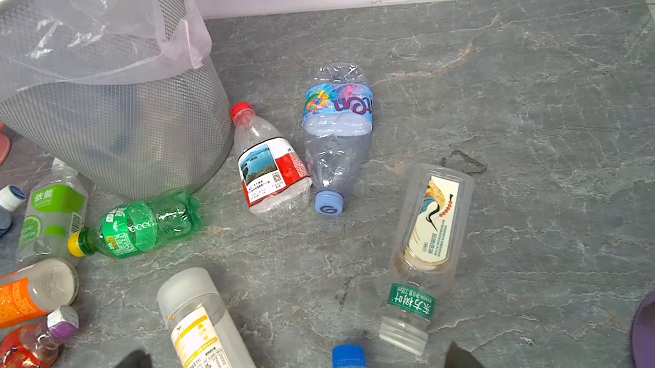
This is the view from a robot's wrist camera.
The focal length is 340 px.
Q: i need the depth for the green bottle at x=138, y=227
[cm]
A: 39.1 centimeters
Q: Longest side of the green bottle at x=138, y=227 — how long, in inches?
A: 6.4 inches
